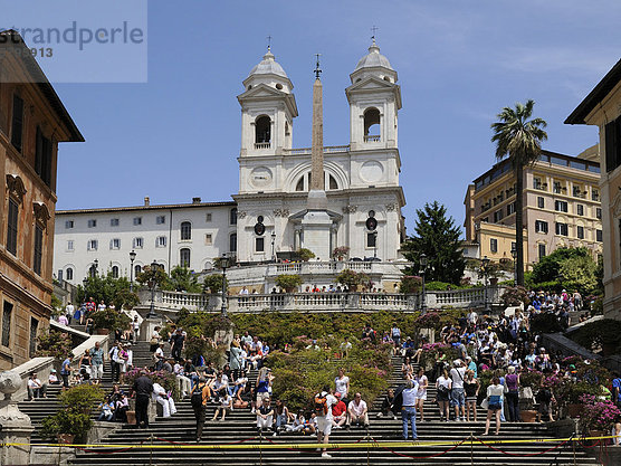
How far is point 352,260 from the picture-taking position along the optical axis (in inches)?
2896

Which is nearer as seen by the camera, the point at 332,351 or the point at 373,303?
the point at 332,351

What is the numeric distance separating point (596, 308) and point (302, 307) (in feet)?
52.5

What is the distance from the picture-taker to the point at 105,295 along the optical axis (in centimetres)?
7061

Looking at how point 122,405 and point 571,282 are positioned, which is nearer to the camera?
point 122,405

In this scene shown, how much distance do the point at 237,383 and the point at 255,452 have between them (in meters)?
6.47

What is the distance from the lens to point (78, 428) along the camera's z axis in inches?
968

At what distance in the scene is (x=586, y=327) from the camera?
34408 mm

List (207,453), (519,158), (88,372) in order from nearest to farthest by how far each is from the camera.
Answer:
(207,453) → (88,372) → (519,158)

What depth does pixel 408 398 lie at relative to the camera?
2407cm

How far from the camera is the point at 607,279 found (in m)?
37.6

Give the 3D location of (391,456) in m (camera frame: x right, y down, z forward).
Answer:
(1.80, 4.95, 23.10)

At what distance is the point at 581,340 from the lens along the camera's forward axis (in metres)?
34.7

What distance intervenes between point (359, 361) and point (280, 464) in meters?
11.2

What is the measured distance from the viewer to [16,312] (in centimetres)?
3400

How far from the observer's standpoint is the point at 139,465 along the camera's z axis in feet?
76.2

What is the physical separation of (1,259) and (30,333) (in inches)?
159

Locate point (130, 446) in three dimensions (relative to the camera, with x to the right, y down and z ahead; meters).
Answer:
(-4.01, 4.75, 23.20)

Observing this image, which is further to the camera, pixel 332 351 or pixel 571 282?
pixel 571 282

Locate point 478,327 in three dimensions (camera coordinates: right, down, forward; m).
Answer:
(6.65, 3.75, 41.20)

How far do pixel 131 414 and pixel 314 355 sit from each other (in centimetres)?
864

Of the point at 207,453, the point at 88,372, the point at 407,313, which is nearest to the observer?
the point at 207,453

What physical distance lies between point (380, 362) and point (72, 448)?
12.4 m
